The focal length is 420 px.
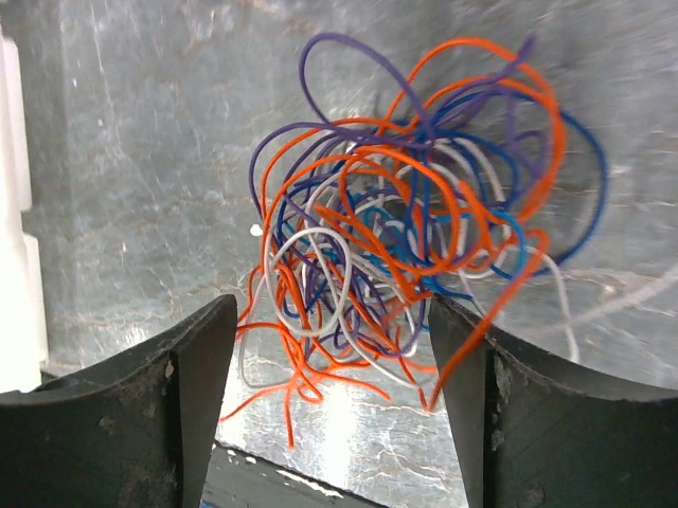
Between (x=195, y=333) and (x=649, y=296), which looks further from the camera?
(x=649, y=296)

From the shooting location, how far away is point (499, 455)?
8.8cm

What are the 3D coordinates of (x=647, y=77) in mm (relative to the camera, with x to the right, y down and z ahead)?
(102, -58, 135)

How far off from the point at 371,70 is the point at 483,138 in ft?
0.173

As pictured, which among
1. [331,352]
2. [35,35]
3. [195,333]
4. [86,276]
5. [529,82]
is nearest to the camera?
[195,333]

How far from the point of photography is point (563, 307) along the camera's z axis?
0.544ft

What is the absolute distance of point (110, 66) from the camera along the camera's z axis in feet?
0.710

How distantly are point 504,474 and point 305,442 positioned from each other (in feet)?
0.580

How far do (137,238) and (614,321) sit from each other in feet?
0.807

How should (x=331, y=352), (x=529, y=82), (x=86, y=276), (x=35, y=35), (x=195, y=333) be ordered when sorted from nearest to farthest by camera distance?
(x=195, y=333) < (x=529, y=82) < (x=331, y=352) < (x=35, y=35) < (x=86, y=276)

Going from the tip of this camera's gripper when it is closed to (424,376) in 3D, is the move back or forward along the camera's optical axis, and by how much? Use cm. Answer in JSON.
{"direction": "forward", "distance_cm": 5.0}

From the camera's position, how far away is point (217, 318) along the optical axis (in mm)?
126

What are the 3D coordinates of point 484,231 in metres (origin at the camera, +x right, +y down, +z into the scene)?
(0.055, -0.009, 0.154)

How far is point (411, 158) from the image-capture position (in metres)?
0.155

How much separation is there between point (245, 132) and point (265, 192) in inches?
1.18

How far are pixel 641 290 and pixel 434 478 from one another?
0.136 metres

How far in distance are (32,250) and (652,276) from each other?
1.123 feet

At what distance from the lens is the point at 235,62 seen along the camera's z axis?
189mm

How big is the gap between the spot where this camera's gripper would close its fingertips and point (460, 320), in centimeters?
5.0

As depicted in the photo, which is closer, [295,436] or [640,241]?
[640,241]

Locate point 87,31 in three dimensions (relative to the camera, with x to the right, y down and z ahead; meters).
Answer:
(-0.131, -0.118, 0.215)

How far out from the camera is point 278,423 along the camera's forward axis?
0.808 feet

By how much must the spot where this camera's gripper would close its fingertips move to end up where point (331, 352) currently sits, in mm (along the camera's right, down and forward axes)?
(-1, 31, 60)

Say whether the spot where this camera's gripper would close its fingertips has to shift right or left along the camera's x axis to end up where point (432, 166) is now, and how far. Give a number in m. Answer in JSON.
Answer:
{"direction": "right", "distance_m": 0.040}

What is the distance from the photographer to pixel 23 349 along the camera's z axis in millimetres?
273

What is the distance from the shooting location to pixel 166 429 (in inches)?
3.49
